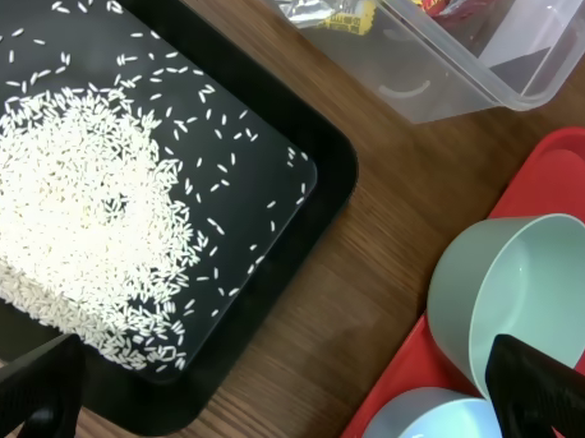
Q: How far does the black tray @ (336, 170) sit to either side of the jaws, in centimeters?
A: Right: 2.7 centimeters.
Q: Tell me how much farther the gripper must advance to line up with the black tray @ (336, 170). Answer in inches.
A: 6.2 inches.
